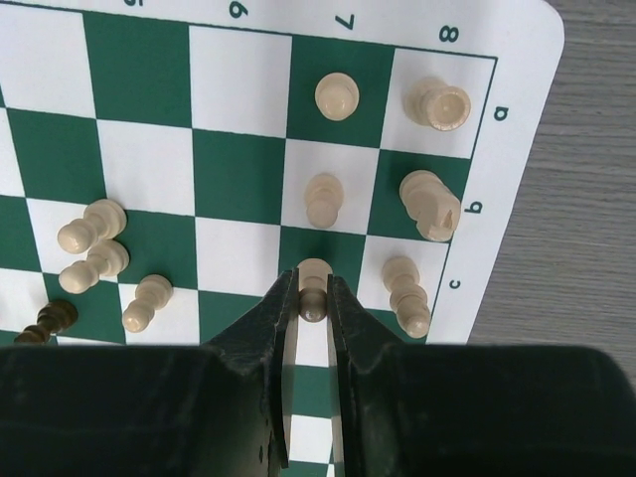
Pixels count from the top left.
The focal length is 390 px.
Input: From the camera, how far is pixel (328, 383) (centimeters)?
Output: Approx. 20.2 centimetres.
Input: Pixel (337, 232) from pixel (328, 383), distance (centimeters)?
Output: Approx. 8.5 centimetres.
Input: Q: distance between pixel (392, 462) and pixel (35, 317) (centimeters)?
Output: Approx. 21.0 centimetres.
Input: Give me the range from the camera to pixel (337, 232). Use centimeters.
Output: Approx. 16.7 centimetres.
